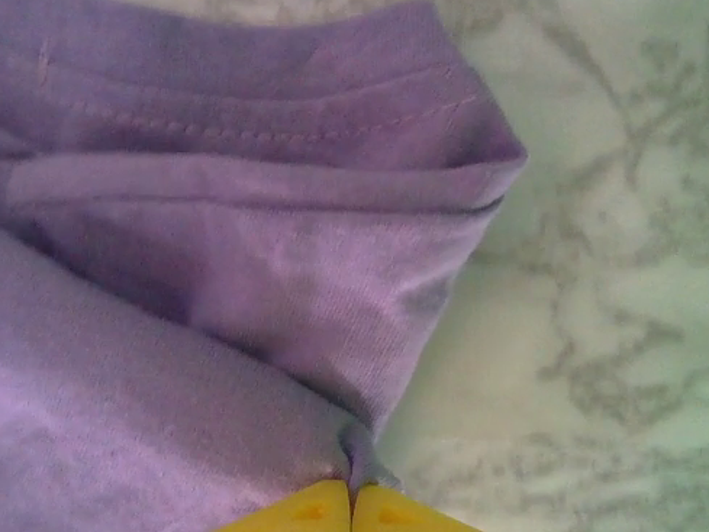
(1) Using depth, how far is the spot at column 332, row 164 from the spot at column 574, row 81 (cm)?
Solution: Somewhere around 4.0 cm.
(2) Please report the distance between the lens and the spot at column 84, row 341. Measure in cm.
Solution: I'd estimate 10.1 cm.
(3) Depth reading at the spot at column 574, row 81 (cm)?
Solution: Close to 9.0 cm.
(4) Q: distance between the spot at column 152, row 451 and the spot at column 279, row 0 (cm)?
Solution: About 8.2 cm.
